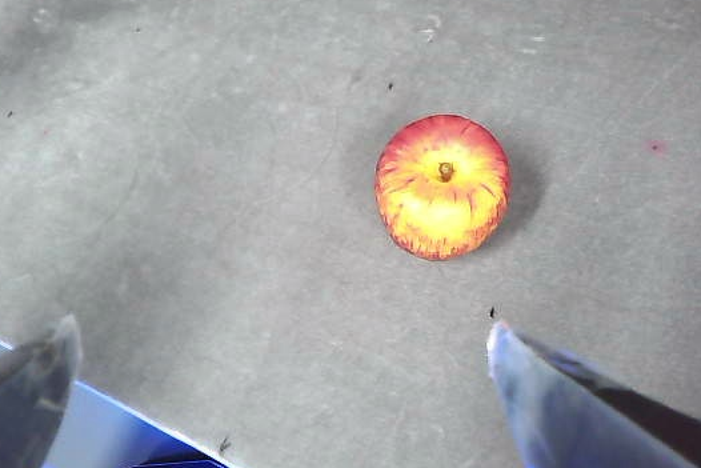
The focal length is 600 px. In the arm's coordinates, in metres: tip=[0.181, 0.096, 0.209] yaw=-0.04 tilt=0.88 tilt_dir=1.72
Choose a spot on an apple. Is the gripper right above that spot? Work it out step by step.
Apple: at (441, 184)
Going straight down, the gripper lands at: (371, 458)
Gap right in the image ≈ 0.046 m
Gap up in the image ≈ 0.118 m
Image right, in the arm's axes = (cos(yaw), sin(yaw)) = (cos(-0.04), sin(-0.04)) = (0.999, -0.040)
Image up, in the arm's axes = (-sin(yaw), cos(yaw)) = (0.040, 0.999)
Move = gap right × image right + gap up × image up = 0.046 × (0.999, -0.040) + 0.118 × (0.040, 0.999) = (0.051, 0.116) m
New position = tip + move = (0.181, 0.096) + (0.051, 0.116) = (0.232, 0.212) m
Distance to move = √(0.051² + 0.116²) = 0.127 m
Lined up (within 0.02 m)? 0.127 ≥ 0.02, so no
